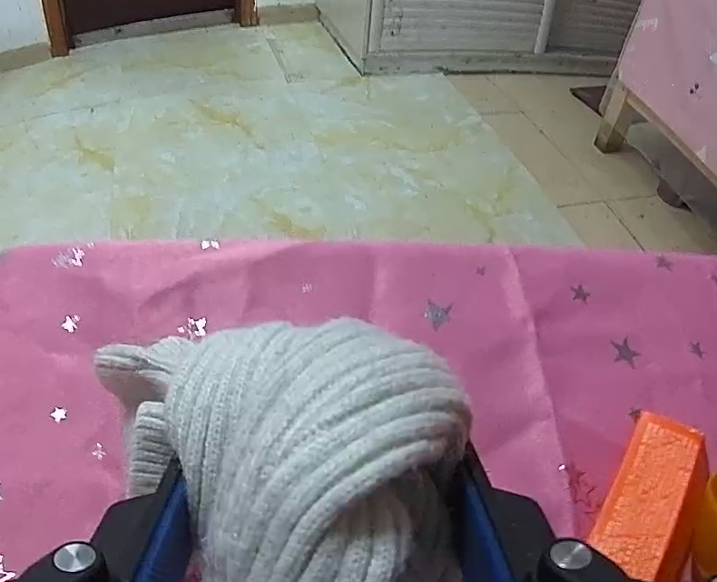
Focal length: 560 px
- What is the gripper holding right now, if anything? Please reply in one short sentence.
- The gripper is holding a bundled, pale ribbed knit item.
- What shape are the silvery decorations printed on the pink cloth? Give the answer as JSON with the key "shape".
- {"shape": "star"}
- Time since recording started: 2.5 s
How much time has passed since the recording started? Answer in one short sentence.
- 2.5 s have passed since the recording started.
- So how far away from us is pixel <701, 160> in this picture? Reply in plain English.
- 52.5 in from the camera.
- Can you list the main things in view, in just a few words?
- Knit item, gripper, pink cloth, orange block, tiled floor
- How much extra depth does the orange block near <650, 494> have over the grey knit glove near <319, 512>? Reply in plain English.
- 2.4 in, approximately.
